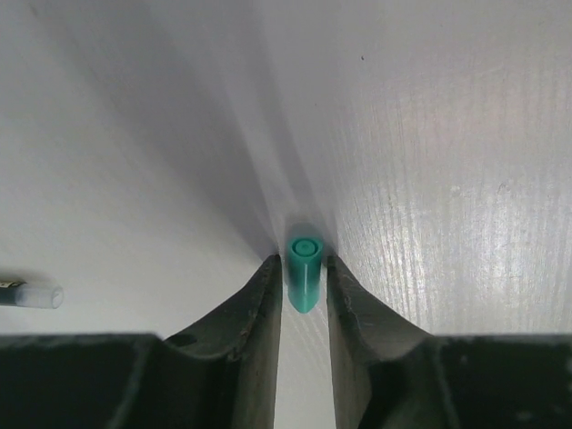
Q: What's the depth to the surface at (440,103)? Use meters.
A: 0.103 m
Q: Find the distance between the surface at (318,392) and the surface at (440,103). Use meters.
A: 0.184 m
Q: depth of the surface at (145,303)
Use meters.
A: 0.175 m
